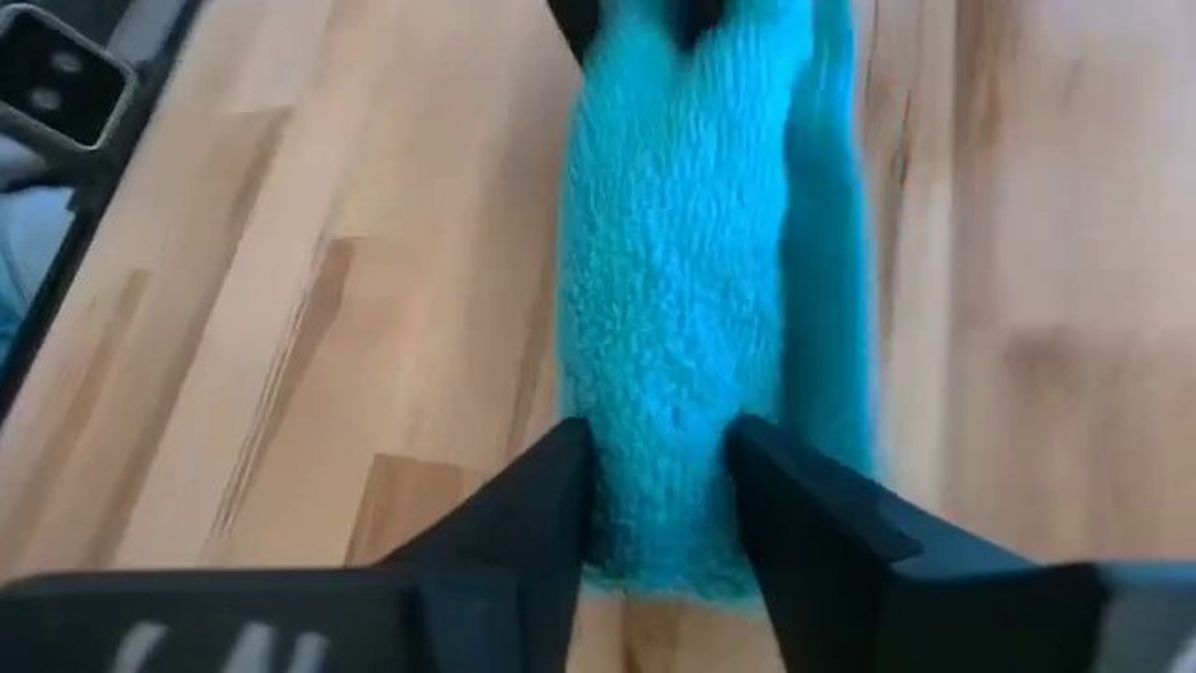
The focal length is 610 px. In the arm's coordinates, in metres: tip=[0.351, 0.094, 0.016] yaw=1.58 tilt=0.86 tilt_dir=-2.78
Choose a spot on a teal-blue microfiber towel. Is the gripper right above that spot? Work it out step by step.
Teal-blue microfiber towel: at (716, 292)
Where the gripper would land: (666, 442)
Error right in the image ≈ 0.013 m
Error up in the image ≈ 0.022 m
Image right, in the arm's axes = (cos(yaw), sin(yaw)) = (cos(1.58), sin(1.58)) = (-0.009, 1.000)
Image up, in the arm's axes = (-sin(yaw), cos(yaw)) = (-1.000, -0.009)
Move = error right × image right + error up × image up = 0.013 × (-0.009, 1.000) + 0.022 × (-1.000, -0.009) = (-0.022, 0.013) m
Goal = tip + move = (0.351, 0.094) + (-0.022, 0.013) = (0.329, 0.107) m
Distance to move = √((-0.022)² + 0.013²) = 0.026 m
Lined up (within 0.02 m)? 0.026 ≥ 0.02, so no
